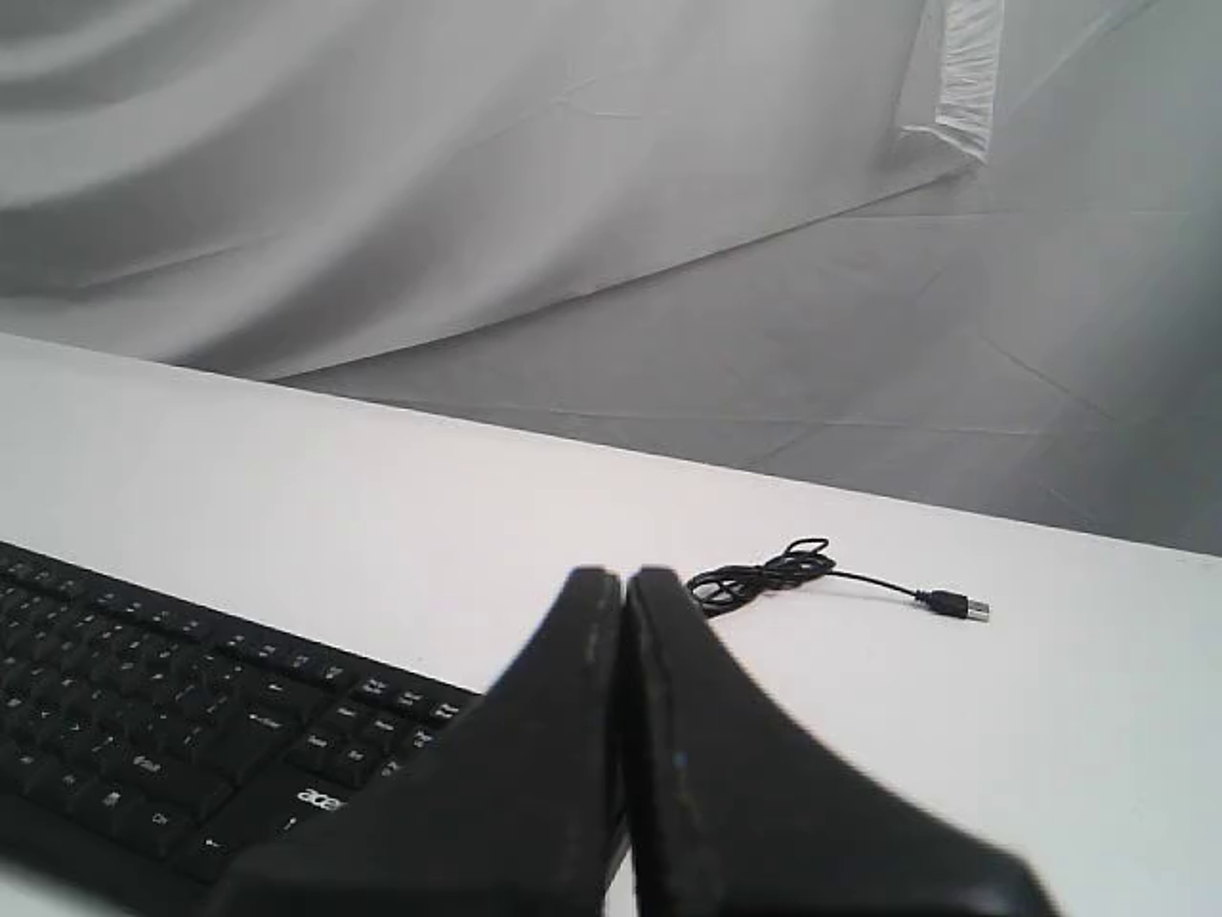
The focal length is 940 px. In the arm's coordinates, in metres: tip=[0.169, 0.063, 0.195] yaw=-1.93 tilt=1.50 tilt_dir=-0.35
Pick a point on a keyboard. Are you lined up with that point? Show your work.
Keyboard: at (176, 730)
Going straight down, the gripper lands: below the picture
Gap right in the picture ≈ -0.172 m
Gap up in the picture ≈ 0.208 m
Picture right, in the arm's axes = (cos(yaw), sin(yaw)) = (cos(-1.93), sin(-1.93)) = (-0.352, -0.936)
Picture up, in the arm's axes = (-sin(yaw), cos(yaw)) = (0.936, -0.352)
Move = gap right · picture right + gap up · picture up = -0.172 · (-0.352, -0.936) + 0.208 · (0.936, -0.352) = (0.255, 0.088) m
Goal = tip + move = (0.169, 0.063) + (0.255, 0.088) = (0.424, 0.151) m
Distance to move = √(0.255² + 0.088²) = 0.270 m
Lined up (within 0.02 m)? 0.270 ≥ 0.02, so no
